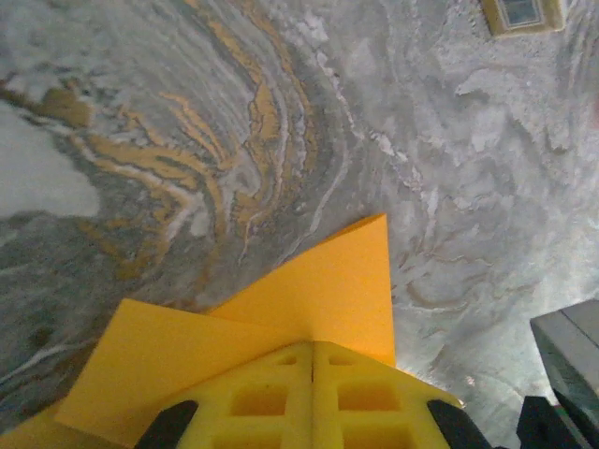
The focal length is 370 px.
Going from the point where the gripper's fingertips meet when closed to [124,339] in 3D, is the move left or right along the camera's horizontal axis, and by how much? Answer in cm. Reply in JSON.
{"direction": "left", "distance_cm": 3.1}

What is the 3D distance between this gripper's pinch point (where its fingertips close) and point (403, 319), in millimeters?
43

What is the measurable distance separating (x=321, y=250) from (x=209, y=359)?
1.33 inches

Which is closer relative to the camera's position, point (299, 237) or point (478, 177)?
point (299, 237)

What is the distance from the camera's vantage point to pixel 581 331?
11.3 centimetres

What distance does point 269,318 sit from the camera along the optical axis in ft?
0.261

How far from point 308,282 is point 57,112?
57 millimetres

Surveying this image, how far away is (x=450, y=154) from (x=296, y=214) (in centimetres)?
6.2

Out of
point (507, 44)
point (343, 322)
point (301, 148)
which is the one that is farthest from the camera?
point (507, 44)

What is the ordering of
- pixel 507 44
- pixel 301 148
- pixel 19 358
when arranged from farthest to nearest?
pixel 507 44
pixel 301 148
pixel 19 358

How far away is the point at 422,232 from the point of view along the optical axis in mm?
114

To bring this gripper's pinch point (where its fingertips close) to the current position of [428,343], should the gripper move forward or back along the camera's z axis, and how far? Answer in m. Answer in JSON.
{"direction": "forward", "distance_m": 0.045}

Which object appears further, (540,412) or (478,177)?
(540,412)

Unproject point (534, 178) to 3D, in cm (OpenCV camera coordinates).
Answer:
(10.6, -2.1, 16.7)

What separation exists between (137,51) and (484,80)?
105 millimetres

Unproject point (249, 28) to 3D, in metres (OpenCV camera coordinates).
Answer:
(-0.009, -0.033, 0.062)

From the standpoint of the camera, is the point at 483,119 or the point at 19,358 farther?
the point at 483,119

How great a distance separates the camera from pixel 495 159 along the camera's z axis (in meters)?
0.135

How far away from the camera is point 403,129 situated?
0.096 meters

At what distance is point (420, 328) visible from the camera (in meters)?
0.131

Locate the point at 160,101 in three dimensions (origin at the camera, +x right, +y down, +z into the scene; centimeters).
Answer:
(-2.2, -1.9, 5.5)

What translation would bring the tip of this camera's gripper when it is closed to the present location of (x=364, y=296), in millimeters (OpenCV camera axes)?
(15, -16, 8)

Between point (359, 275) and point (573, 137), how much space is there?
0.165 meters

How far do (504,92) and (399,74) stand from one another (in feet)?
0.199

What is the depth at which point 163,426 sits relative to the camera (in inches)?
2.23

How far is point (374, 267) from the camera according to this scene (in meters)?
0.100

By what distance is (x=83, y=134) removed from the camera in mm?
50
